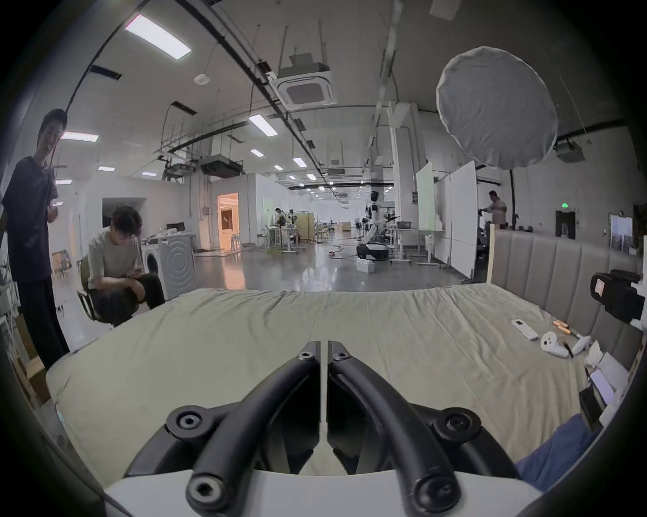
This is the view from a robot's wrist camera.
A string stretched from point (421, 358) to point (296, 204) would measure 25 ft.
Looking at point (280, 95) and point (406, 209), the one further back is point (406, 209).
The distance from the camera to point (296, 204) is 24 ft.
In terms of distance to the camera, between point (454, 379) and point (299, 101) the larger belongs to point (299, 101).
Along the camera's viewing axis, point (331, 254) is 16 ft out.
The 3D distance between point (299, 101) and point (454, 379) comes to 14 ft.
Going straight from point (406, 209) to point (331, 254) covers 9 ft.
